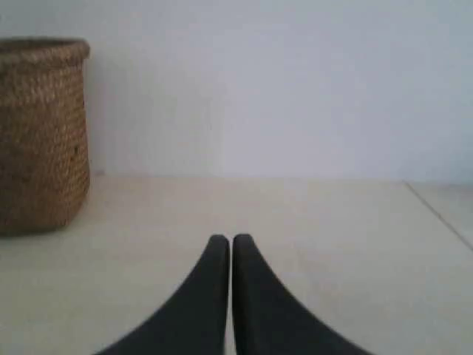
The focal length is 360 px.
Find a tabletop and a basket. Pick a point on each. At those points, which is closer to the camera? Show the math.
Tabletop: pixel (440, 214), depth ≈ 60.0 cm
Basket: pixel (41, 133), depth ≈ 46.5 cm
Depths: 46.5 < 60.0
Closer: basket
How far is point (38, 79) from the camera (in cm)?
44.3
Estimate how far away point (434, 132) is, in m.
0.677
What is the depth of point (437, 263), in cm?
48.2
